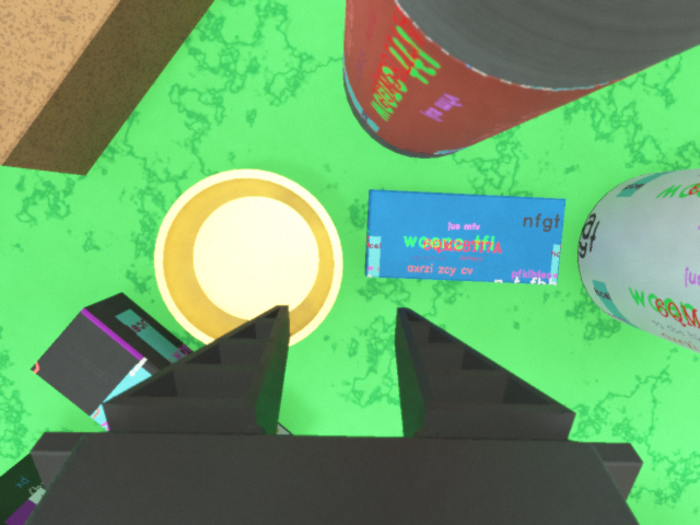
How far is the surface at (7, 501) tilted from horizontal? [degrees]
90
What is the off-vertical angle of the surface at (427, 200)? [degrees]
90
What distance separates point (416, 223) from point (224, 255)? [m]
0.08
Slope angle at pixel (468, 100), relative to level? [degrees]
90
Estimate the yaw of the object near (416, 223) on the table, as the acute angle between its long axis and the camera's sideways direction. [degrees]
3
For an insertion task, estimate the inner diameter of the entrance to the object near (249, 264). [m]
0.07
